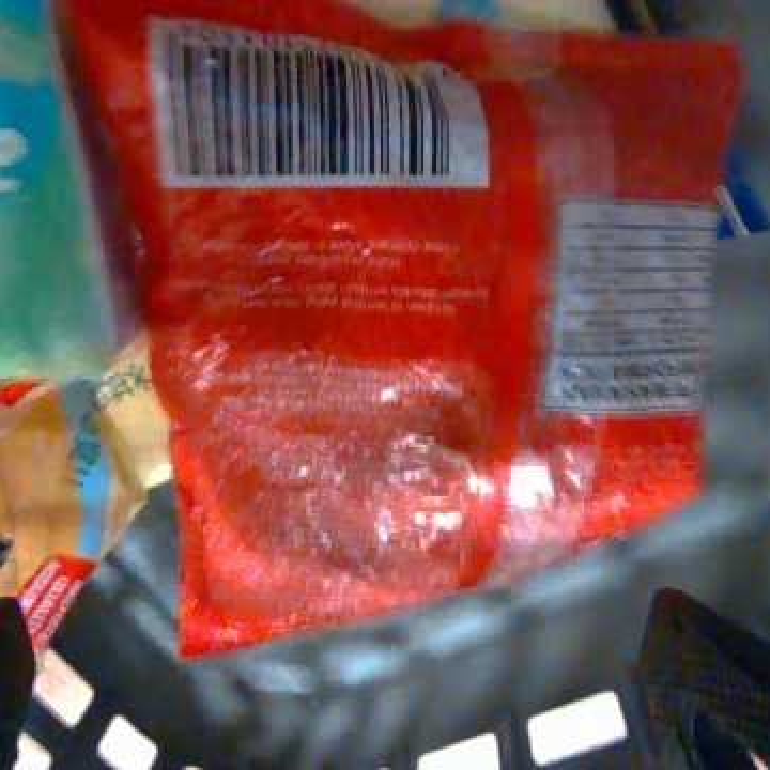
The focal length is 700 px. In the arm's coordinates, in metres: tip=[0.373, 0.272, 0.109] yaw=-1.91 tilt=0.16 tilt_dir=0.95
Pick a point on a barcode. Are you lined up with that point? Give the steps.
Barcode: at (289, 110)
Spot straight below the gripper: (359, 526)
Gap right in the image ≈ -0.010 m
Gap up in the image ≈ 0.067 m
Image right, in the arm's axes = (cos(yaw), sin(yaw)) = (cos(-1.91), sin(-1.91)) = (-0.333, -0.943)
Image up, in the arm's axes = (-sin(yaw), cos(yaw)) = (0.943, -0.333)
Move = gap right × image right + gap up × image up = -0.010 × (-0.333, -0.943) + 0.067 × (0.943, -0.333) = (0.067, -0.013) m
New position = tip + move = (0.373, 0.272) + (0.067, -0.013) = (0.440, 0.259) m
Distance to move = √(0.067² + (-0.013)²) = 0.068 m
Lined up (within 0.02 m)? 0.068 ≥ 0.02, so no
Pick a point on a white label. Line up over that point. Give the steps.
White label: at (632, 302)
Spot straight below the gripper: (359, 526)
Gap right in the image ≈ 0.039 m
Gap up in the image ≈ 0.040 m
Image right, in the arm's axes = (cos(yaw), sin(yaw)) = (cos(-1.91), sin(-1.91)) = (-0.333, -0.943)
Image up, in the arm's axes = (-sin(yaw), cos(yaw)) = (0.943, -0.333)
Move = gap right × image right + gap up × image up = 0.039 × (-0.333, -0.943) + 0.040 × (0.943, -0.333) = (0.025, -0.050) m
New position = tip + move = (0.373, 0.272) + (0.025, -0.050) = (0.398, 0.222) m
Distance to move = √(0.025² + (-0.050)²) = 0.056 m
Lined up to begin with (within 0.02 m)? 0.056 ≥ 0.02, so no
